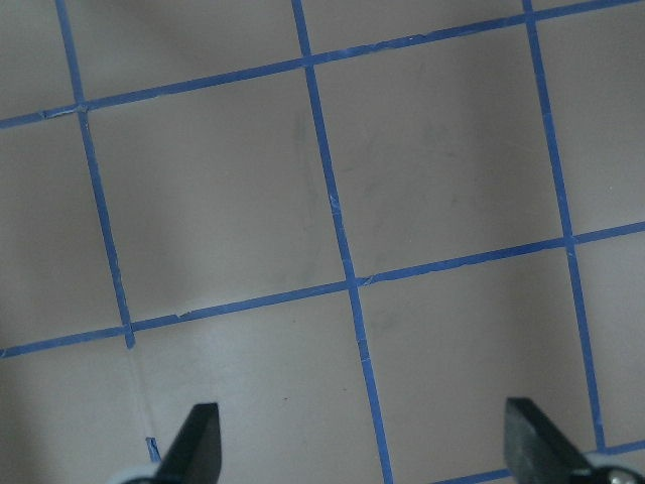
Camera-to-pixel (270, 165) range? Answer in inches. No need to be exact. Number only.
19
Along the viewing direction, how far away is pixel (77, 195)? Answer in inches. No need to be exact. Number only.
19
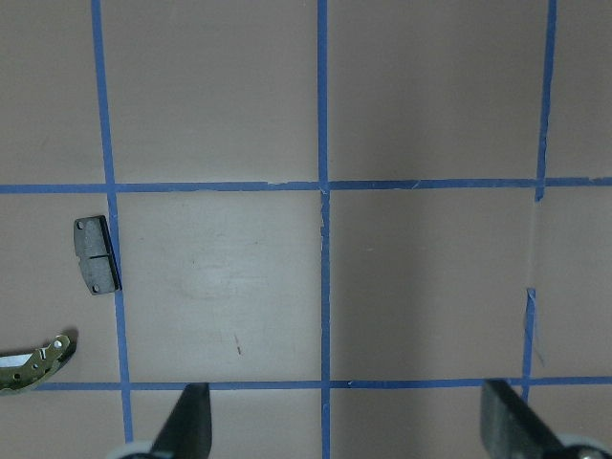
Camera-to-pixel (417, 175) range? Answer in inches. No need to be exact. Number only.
19
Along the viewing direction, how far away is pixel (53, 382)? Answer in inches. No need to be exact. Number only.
21
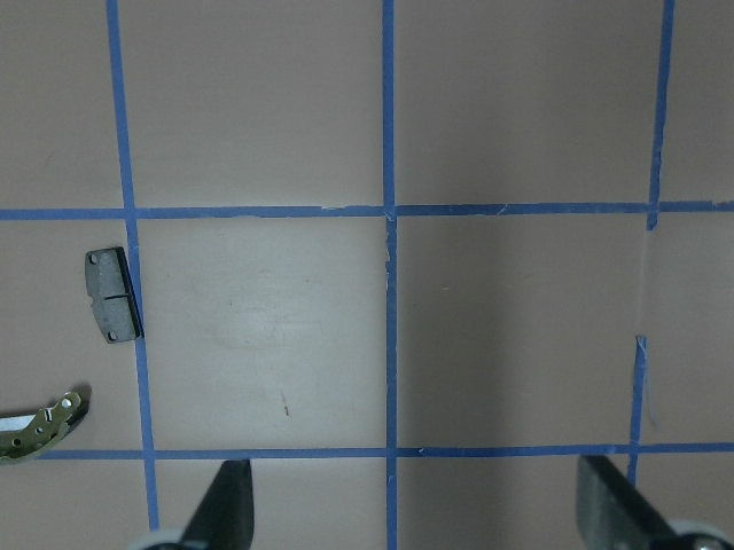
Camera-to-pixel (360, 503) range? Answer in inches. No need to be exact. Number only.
21
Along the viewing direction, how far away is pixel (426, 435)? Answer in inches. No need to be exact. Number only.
21
